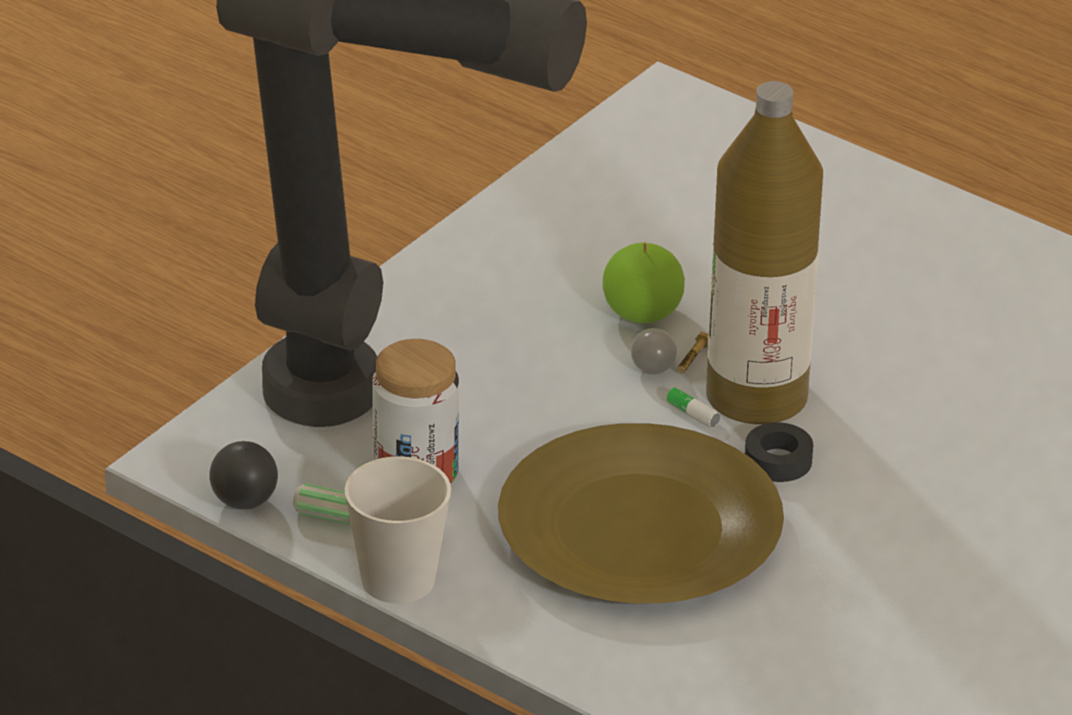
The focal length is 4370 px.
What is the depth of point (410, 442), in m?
3.594
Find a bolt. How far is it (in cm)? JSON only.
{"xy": [693, 352], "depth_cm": 378.6}
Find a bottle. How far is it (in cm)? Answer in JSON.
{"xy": [764, 266], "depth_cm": 362.2}
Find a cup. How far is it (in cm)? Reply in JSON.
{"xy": [398, 526], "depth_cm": 346.2}
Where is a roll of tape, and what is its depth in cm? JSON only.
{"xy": [784, 441], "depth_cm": 368.9}
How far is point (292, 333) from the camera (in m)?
3.682
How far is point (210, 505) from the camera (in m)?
3.623
